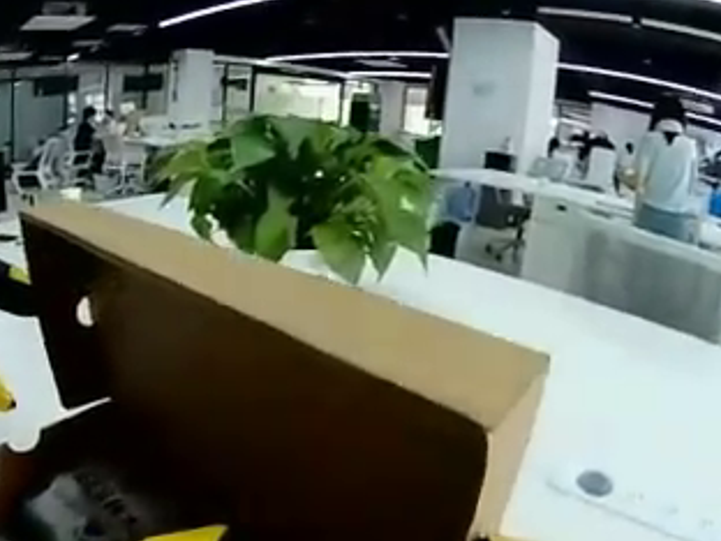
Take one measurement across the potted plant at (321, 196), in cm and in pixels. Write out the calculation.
True size ≈ 35.0 cm
Edge pixels: (173, 154), (429, 227)
Apparent size = sqrt((429 - 173)^2 + (227 - 154)^2) = 266 px
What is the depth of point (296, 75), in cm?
563.9
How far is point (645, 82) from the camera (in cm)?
497.6
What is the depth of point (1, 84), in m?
4.775
